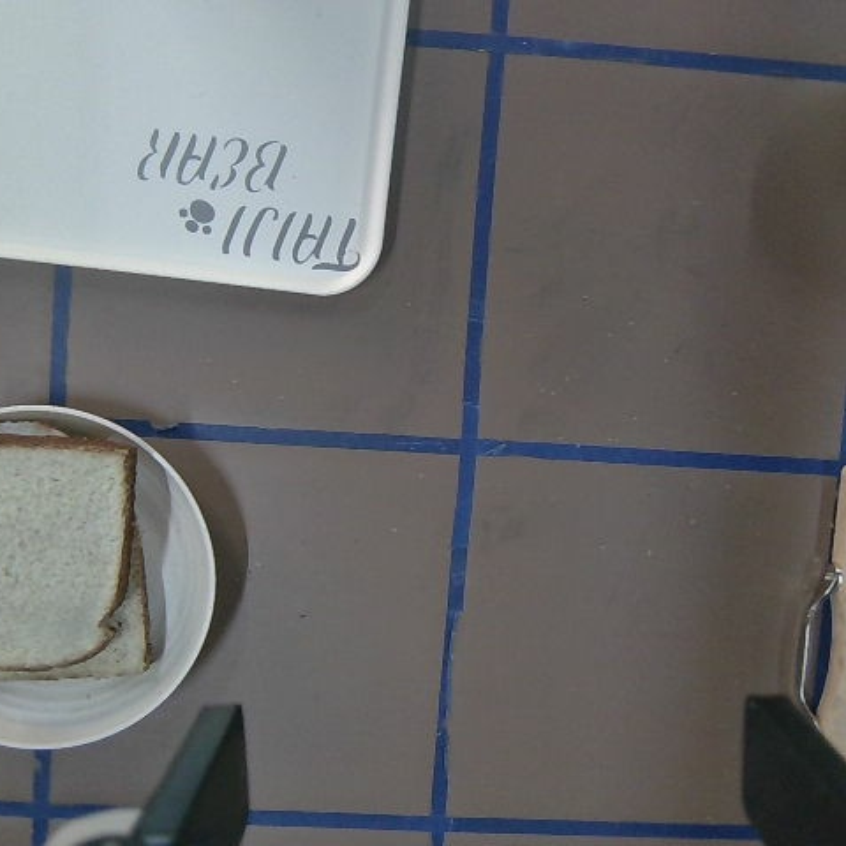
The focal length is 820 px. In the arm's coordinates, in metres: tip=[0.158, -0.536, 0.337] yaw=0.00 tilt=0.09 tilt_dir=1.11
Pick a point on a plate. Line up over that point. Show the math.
Plate: pixel (23, 714)
Where the gripper would land: (429, 509)
Gap right in the picture ~ -0.245 m
Gap up in the picture ~ -0.118 m
Picture right, in the arm's axes = (cos(yaw), sin(yaw)) = (cos(0.00), sin(0.00)) = (1.000, 0.000)
Picture up, in the arm's axes = (-sin(yaw), cos(yaw)) = (0.000, 1.000)
Move = gap right * picture right + gap up * picture up = -0.245 * (1.000, 0.000) + (-0.118) * (0.000, 1.000) = (-0.245, -0.118) m
Goal = tip + move = (0.158, -0.536) + (-0.245, -0.118) = (-0.087, -0.654) m
Distance to move = sqrt((-0.245)**2 + (-0.118)**2) = 0.272 m
Already lined up (within 0.02 m)? 0.272 >= 0.02, so no
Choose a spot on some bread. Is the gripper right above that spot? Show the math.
Bread: pixel (27, 512)
Where the gripper would land: (429, 509)
Gap right in the picture ~ -0.222 m
Gap up in the picture ~ 0.008 m
Picture right, in the arm's axes = (cos(yaw), sin(yaw)) = (cos(0.00), sin(0.00)) = (1.000, 0.000)
Picture up, in the arm's axes = (-sin(yaw), cos(yaw)) = (0.000, 1.000)
Move = gap right * picture right + gap up * picture up = -0.222 * (1.000, 0.000) + 0.008 * (0.000, 1.000) = (-0.222, 0.008) m
Goal = tip + move = (0.158, -0.536) + (-0.222, 0.008) = (-0.064, -0.528) m
Distance to move = sqrt((-0.222)**2 + 0.008**2) = 0.222 m
Lined up (within 0.02 m)? 0.222 >= 0.02, so no
